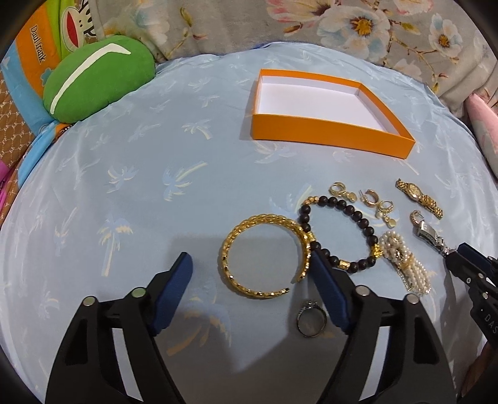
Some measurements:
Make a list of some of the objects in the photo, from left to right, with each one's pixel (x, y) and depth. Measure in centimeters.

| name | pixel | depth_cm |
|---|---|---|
| orange box | [289, 105] | 25.5 |
| silver ring | [309, 305] | 10.1 |
| gold earring | [342, 192] | 15.0 |
| black bead bracelet | [363, 223] | 12.8 |
| gold earring | [363, 197] | 14.7 |
| gold earring | [384, 208] | 14.2 |

